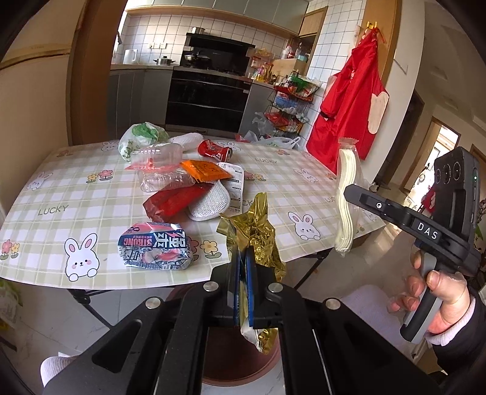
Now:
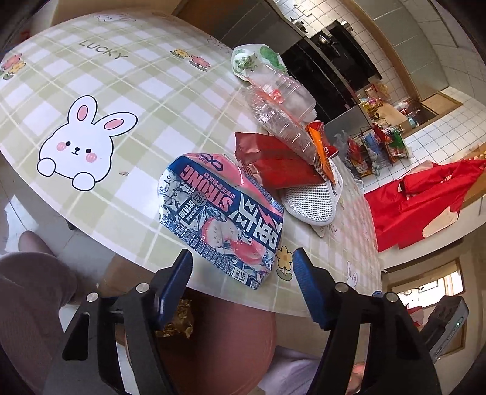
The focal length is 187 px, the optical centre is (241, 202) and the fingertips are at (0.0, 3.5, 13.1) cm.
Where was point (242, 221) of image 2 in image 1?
[161, 244]
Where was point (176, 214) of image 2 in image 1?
[129, 259]
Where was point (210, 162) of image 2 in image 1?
[132, 230]
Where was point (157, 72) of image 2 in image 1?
[88, 202]
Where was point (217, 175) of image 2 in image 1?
[138, 233]
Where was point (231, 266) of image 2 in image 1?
[161, 265]
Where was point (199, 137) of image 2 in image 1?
[127, 221]
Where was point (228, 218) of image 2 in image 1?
[153, 247]
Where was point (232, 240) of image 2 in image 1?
[159, 255]
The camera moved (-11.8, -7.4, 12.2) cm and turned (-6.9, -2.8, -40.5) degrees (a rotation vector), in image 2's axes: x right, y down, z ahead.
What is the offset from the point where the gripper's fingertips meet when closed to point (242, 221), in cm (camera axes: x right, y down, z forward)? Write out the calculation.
Same point in image 1: (161, 244)
Lens distortion: too large to triangulate
Depth by eye: about 15.6 cm
Right of the camera = (x - centre x) * depth / focal length = (242 - 241) * 15.6 / 187 = 0.1 cm
Down from the camera = (y - centre y) * depth / focal length = (221 - 202) * 15.6 / 187 = 1.6 cm
From the fingertips = (right, down, depth) - fingertips = (0.1, 1.6, 15.6) - (0.0, 3.5, 13.1) = (0.1, -1.9, 2.5) cm
If I closed now, would that point be between the fingertips? no
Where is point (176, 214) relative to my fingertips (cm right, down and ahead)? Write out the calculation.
Same point in image 1: (129, 259)
Lens distortion: too large to triangulate
Depth by eye: about 12.1 cm
Right of the camera: about -4.4 cm
Down from the camera: about 0.9 cm
From the fingertips = (right, down, depth) - fingertips = (-4.4, 0.9, 12.1) - (0.0, 3.5, 13.1) = (-4.4, -2.6, -1.0) cm
If I closed now, would that point be between the fingertips? no
